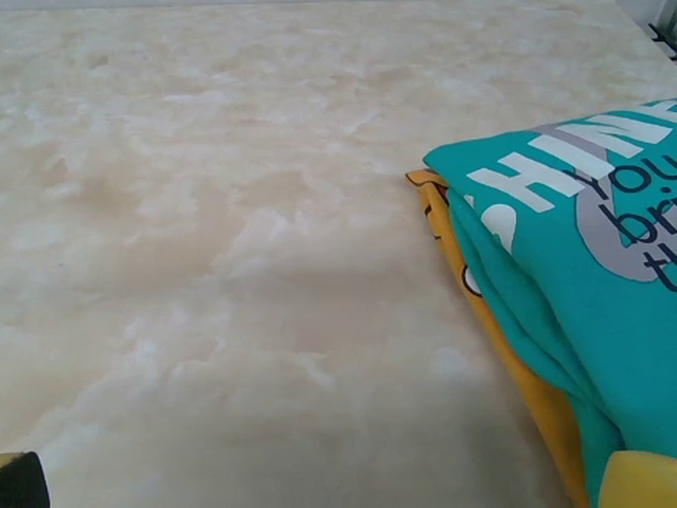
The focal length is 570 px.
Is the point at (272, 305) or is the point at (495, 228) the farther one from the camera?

the point at (272, 305)

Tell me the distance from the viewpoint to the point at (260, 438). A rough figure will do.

0.19m

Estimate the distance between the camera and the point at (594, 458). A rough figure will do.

0.15m

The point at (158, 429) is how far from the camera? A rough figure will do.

0.19m

